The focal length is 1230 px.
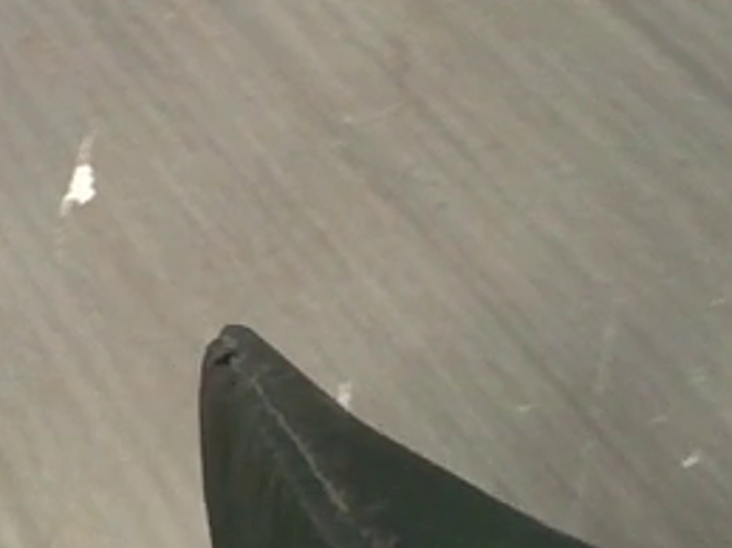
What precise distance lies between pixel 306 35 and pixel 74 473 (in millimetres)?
129

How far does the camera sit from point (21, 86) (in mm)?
350

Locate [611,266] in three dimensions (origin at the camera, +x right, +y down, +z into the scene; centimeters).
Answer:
(4.9, -0.2, 27.9)

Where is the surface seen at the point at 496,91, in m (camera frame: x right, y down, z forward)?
(0.028, -0.042, 0.296)

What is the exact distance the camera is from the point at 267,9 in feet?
1.060

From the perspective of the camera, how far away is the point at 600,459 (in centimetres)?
27.2

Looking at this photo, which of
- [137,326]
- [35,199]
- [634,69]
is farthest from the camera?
[35,199]

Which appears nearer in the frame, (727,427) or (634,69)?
(727,427)

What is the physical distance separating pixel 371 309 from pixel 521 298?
0.111 ft

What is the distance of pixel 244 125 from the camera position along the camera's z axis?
0.319 m

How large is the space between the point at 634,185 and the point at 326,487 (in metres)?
0.198

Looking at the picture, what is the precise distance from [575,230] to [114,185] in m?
0.121

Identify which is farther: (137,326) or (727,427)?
(137,326)

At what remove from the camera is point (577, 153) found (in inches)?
11.29

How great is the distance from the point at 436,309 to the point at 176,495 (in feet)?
0.258

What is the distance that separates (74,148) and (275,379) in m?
0.232

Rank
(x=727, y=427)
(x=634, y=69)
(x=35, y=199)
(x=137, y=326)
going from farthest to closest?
(x=35, y=199) → (x=137, y=326) → (x=634, y=69) → (x=727, y=427)

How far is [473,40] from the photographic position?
301 millimetres

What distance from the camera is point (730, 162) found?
275mm

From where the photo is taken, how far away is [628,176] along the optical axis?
0.282m

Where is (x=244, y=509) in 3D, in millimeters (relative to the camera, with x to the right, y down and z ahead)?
(-12, 22, 116)

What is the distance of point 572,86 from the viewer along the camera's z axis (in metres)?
0.290
